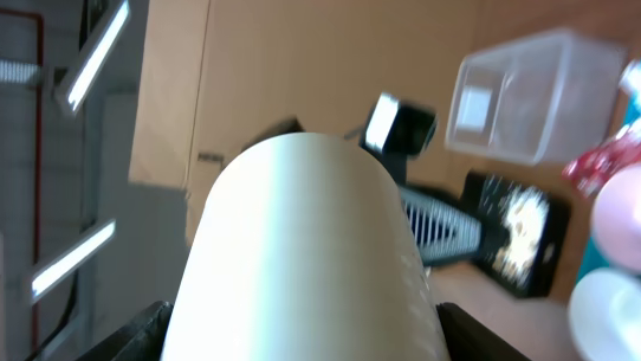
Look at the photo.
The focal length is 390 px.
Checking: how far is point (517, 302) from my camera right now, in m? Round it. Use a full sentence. Point (517, 302) appears at a camera distance of 0.69 m.
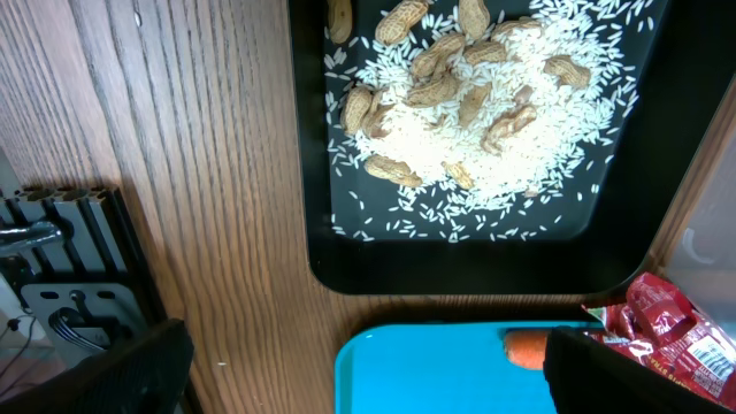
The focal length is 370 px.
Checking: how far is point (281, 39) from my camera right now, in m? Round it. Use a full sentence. Point (281, 39) appears at a camera distance of 0.19 m.
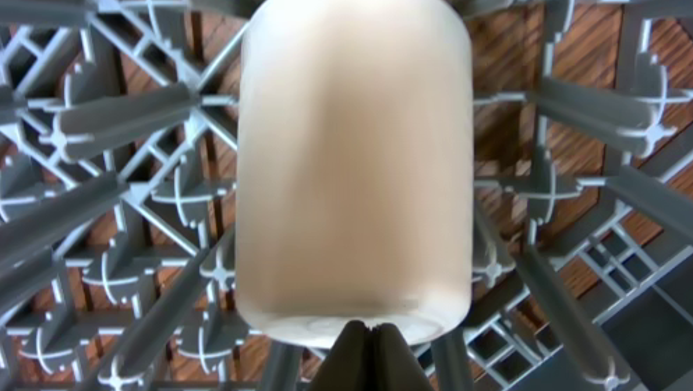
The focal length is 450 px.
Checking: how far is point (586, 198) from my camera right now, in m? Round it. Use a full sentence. Point (586, 198) appears at a camera distance of 0.20 m.
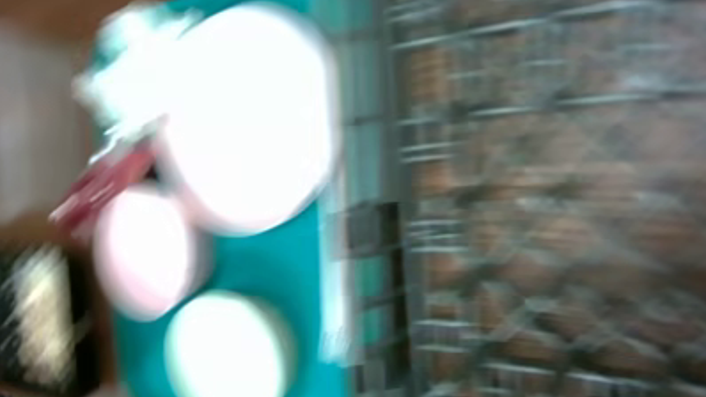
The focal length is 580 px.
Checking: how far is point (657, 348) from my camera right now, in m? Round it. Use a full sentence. Point (657, 348) appears at a camera distance of 0.35 m.
